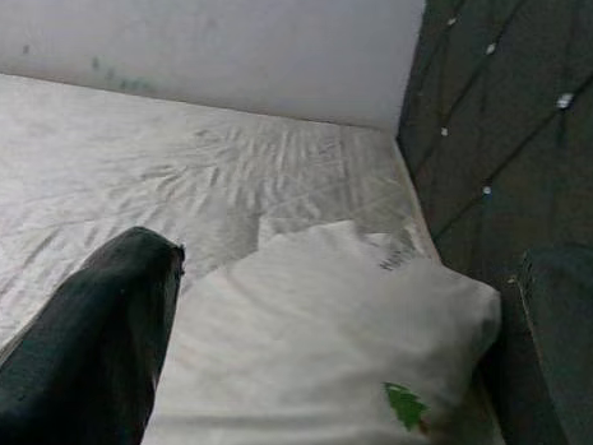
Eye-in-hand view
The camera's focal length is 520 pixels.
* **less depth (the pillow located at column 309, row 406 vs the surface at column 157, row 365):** The surface at column 157, row 365.
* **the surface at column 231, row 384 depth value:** 406mm.
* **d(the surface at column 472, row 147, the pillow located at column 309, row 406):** 528mm.
